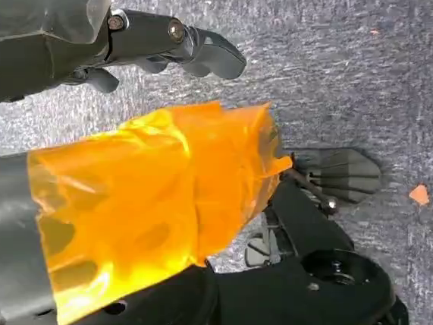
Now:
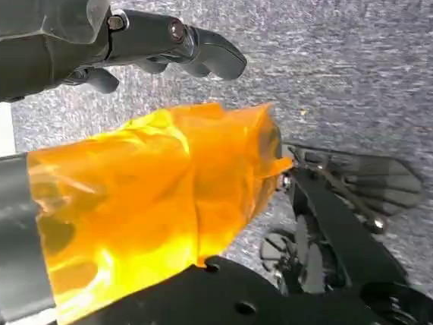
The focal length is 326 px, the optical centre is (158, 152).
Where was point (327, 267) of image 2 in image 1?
[282, 249]
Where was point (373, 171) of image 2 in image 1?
[334, 163]
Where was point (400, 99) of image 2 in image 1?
[345, 91]
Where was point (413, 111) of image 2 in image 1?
[359, 101]
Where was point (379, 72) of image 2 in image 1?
[323, 69]
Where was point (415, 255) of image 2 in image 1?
[388, 239]
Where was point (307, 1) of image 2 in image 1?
[250, 15]
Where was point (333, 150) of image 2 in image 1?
[296, 148]
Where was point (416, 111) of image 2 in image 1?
[362, 100]
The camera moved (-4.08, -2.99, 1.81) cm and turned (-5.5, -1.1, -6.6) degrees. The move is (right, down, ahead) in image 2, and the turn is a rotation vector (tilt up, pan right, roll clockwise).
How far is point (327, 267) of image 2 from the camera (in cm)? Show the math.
In image 1: (282, 249)
Lens distortion: small
Without the rotation = (282, 249) rotated by (5.5, 1.1, 6.6) degrees = (276, 230)
Disparity in x = 276 - 327 = -51 px
Pixels from centre = 276 - 158 = 118 px
Depth = (focal length * move right - pixels from centre * move ahead) / disparity = (326 * (-4.08) - 118 * 1.81) / (-51) = (-1330.08 - 213.58) / (-51) = -1543.66 / (-51) = 30.3 cm
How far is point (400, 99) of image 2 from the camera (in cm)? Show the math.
In image 1: (345, 91)
Lens distortion: small
Without the rotation = (345, 91) rotated by (5.5, 1.1, 6.6) degrees = (365, 80)
Disparity in x = 365 - 400 = -35 px
Pixels from centre = 365 - 158 = 207 px
Depth = (focal length * move right - pixels from centre * move ahead) / disparity = (326 * (-4.08) - 207 * 1.81) / (-35) = (-1330.08 - 374.67) / (-35) = -1704.75 / (-35) = 48.7 cm
